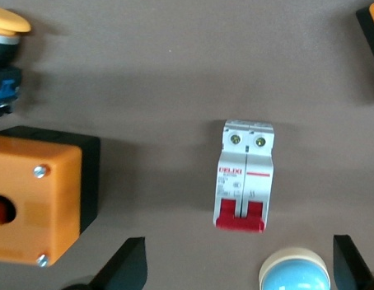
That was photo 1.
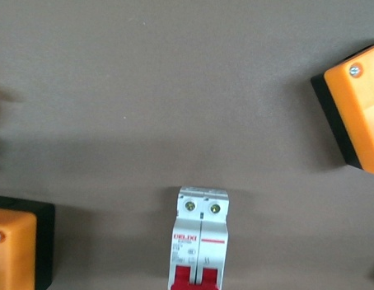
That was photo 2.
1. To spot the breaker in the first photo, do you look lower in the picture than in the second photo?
no
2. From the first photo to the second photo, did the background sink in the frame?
yes
